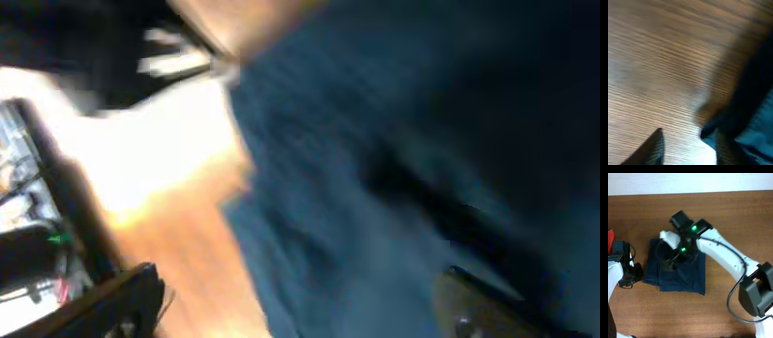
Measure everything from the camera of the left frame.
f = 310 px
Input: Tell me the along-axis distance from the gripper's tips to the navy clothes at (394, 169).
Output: About 10.3 cm.
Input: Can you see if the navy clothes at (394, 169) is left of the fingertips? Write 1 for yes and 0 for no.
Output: 0
